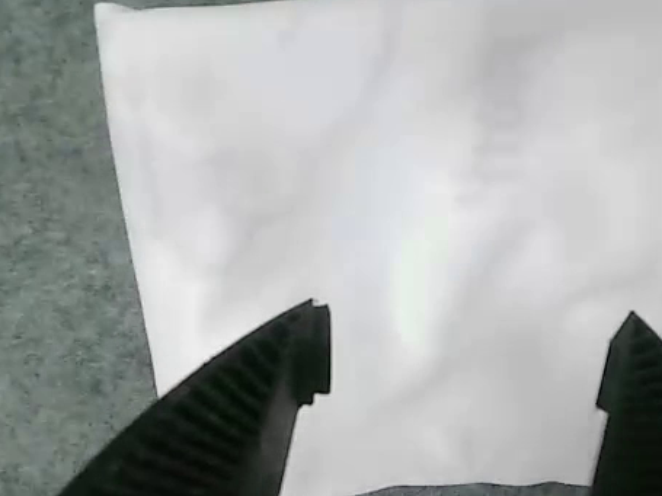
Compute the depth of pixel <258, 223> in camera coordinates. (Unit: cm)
Roughly 20.8 centimetres from the viewpoint.
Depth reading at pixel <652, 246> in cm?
19.8 centimetres or so.
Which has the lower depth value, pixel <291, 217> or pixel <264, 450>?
Pixel <264, 450> is closer to the camera.
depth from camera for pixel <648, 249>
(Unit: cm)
Roughly 19.8 centimetres.
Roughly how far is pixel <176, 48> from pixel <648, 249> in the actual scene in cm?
Roughly 15.6 centimetres.
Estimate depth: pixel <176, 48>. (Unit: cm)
19.7 centimetres or so.
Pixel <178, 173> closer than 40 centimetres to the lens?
Yes
